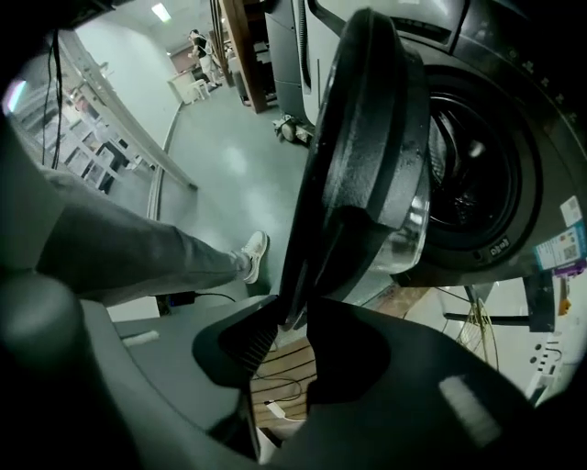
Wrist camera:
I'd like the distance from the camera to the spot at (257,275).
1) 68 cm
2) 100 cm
1
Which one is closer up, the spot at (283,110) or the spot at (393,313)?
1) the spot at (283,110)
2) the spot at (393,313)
2
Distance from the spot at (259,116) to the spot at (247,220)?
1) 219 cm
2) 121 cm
2
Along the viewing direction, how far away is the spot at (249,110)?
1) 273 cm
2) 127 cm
2
